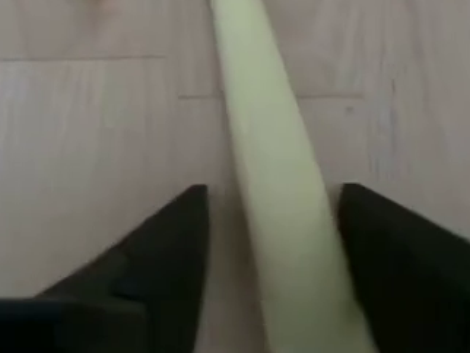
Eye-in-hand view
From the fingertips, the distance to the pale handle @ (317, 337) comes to 31 millimeters.
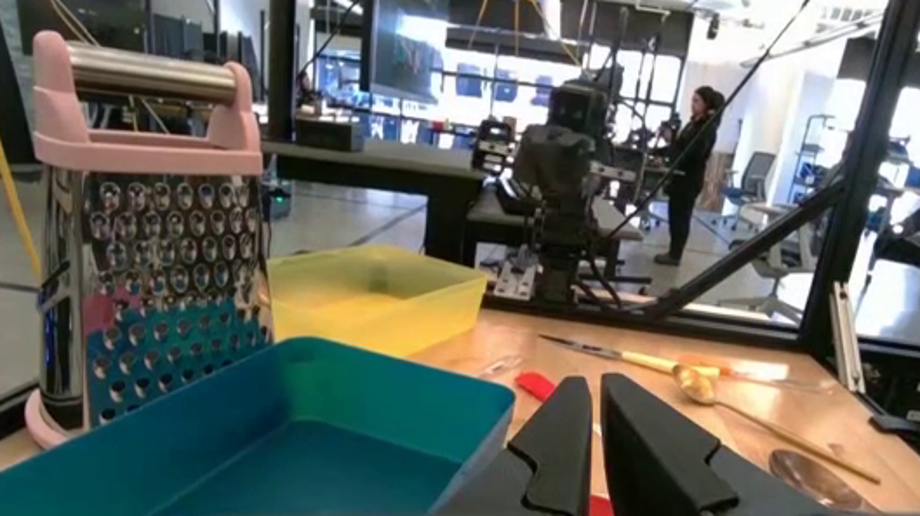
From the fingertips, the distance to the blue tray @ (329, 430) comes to 378 millimeters.
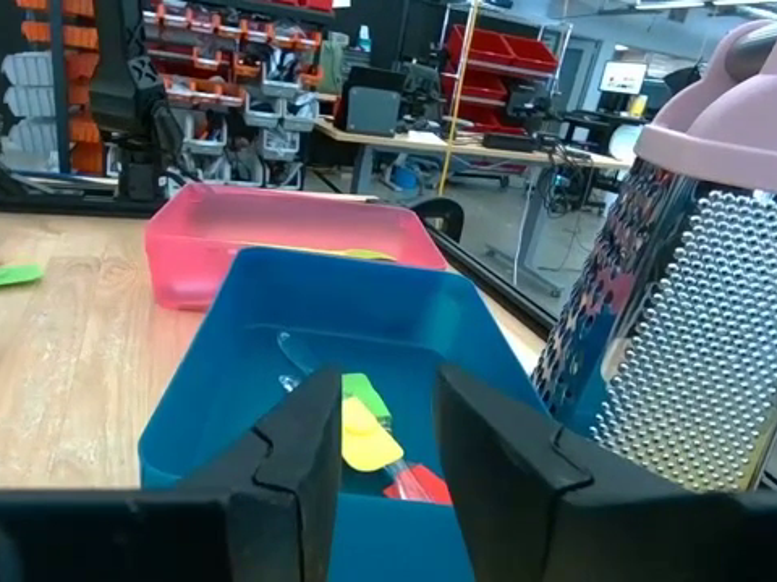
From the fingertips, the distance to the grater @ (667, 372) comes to 188 millimeters.
